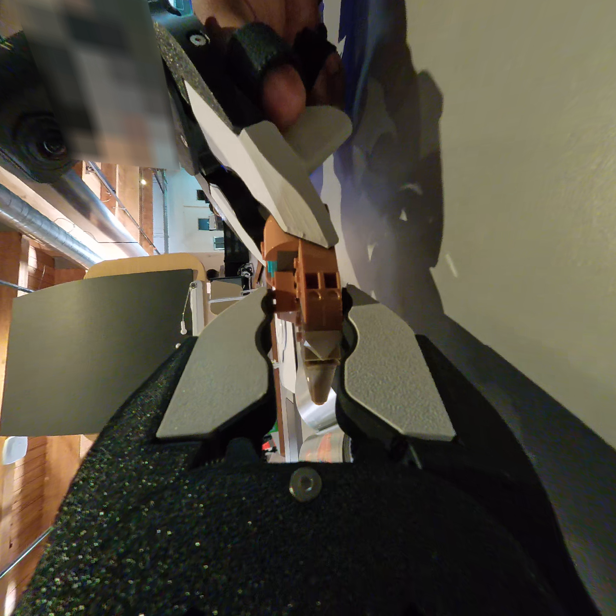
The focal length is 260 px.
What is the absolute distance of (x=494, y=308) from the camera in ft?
0.308

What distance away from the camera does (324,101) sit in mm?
151

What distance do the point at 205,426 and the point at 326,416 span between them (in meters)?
0.189

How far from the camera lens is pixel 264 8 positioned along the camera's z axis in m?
0.122

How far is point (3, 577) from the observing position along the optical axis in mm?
2296

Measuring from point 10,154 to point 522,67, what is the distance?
207 millimetres

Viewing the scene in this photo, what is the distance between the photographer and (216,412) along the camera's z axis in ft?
0.221

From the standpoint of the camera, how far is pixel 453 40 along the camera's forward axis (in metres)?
0.104

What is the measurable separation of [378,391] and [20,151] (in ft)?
0.613

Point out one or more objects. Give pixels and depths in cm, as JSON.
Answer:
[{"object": "model", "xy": [317, 300], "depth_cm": 10.8}]

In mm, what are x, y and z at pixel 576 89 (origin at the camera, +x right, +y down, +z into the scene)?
(72, -58, 69)

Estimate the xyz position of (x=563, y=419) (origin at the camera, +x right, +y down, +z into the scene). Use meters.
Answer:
(0.075, 0.032, 0.075)

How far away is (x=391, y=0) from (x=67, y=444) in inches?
196.86

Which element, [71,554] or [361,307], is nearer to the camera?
[71,554]

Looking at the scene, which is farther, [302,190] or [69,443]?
[69,443]

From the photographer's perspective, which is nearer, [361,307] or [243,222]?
[361,307]

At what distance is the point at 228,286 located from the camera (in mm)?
1929

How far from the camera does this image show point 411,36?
127 mm
